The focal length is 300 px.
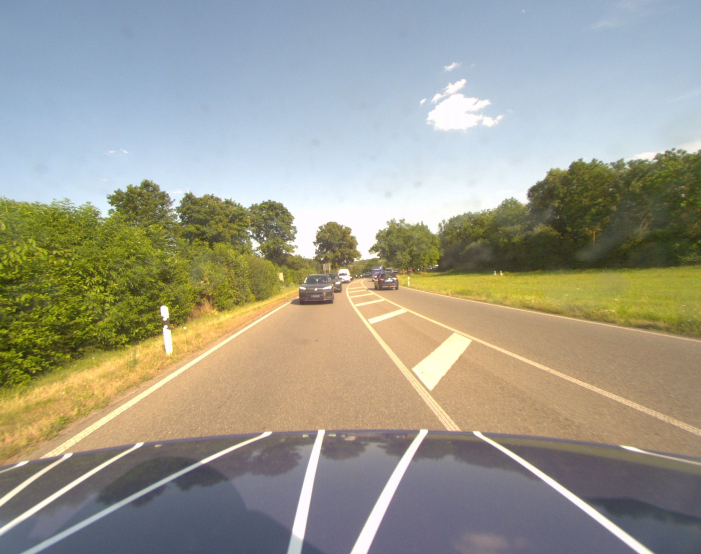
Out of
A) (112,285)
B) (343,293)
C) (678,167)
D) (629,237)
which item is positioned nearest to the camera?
(112,285)

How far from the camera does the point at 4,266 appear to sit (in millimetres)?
4531

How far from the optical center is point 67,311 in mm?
5451

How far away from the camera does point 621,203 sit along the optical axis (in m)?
45.8

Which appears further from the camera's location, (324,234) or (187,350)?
(324,234)

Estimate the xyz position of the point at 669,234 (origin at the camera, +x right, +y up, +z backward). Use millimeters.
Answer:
(36565, 4916, -39126)

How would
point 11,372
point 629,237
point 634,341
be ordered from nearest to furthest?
point 11,372 → point 634,341 → point 629,237

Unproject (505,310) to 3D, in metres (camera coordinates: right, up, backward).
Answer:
(5.87, -1.30, -12.37)

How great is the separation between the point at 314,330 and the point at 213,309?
751cm

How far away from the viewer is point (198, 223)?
159ft

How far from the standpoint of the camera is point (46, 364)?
15.5ft

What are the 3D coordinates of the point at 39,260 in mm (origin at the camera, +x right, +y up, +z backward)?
(-6441, 340, -5618)

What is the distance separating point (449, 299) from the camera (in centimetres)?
1753

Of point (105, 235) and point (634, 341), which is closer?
point (105, 235)

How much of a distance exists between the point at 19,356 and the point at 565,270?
190 ft

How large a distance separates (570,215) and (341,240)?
4308 cm

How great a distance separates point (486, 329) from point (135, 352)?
9316 millimetres

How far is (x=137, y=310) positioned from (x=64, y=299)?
147 centimetres

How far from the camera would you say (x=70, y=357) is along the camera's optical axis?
6.00m

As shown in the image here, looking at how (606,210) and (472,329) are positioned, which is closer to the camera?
(472,329)

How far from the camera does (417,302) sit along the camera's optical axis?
16.5m

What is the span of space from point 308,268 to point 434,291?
33460 mm

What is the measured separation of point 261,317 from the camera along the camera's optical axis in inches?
476
